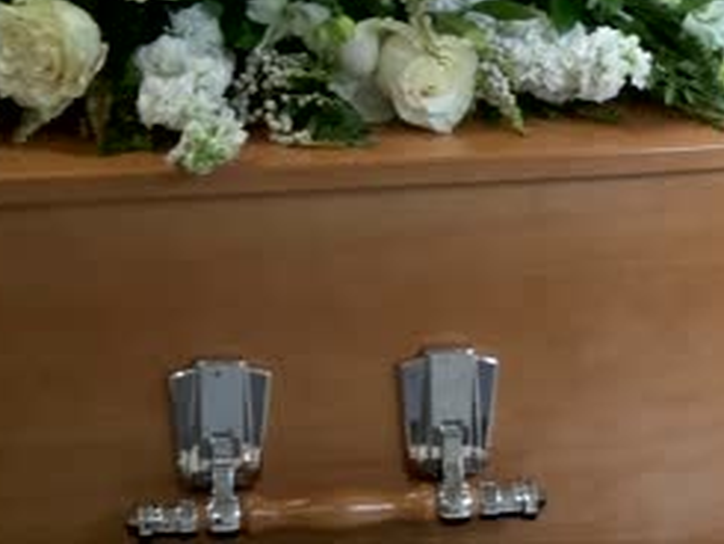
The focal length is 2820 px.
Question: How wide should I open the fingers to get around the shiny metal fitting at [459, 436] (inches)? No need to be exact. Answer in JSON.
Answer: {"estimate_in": 2}

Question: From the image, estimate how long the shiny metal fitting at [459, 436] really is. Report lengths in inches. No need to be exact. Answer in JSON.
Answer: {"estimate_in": 4}

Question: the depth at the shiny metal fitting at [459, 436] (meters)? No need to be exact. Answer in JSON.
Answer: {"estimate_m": 1.62}

